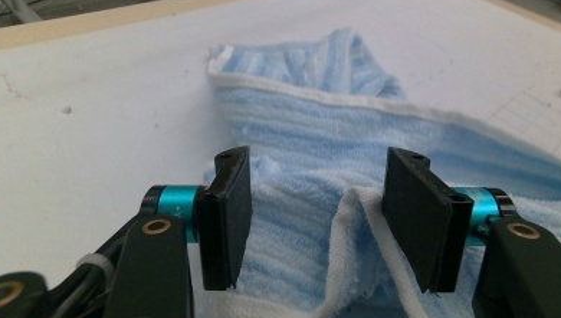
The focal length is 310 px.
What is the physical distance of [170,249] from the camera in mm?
63

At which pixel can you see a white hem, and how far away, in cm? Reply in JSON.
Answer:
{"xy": [331, 98], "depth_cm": 20.2}

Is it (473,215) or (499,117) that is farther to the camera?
(499,117)

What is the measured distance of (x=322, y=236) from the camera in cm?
13.8

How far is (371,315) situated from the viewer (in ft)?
0.398

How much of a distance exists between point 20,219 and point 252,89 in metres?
0.139

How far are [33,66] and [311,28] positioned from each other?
238 mm

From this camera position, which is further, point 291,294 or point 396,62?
point 396,62

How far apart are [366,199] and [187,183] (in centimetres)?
10.0

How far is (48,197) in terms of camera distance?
0.517 ft

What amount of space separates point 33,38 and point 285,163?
9.25 inches

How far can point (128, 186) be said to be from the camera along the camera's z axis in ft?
0.549

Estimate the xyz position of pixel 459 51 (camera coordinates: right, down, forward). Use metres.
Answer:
(0.193, -0.116, 0.327)

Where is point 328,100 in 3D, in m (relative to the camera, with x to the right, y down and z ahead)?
(0.031, -0.038, 0.201)

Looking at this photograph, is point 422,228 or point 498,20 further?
point 498,20

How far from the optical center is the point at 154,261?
0.060 meters

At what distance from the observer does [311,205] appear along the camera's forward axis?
0.456 ft

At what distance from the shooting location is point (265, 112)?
0.198 meters
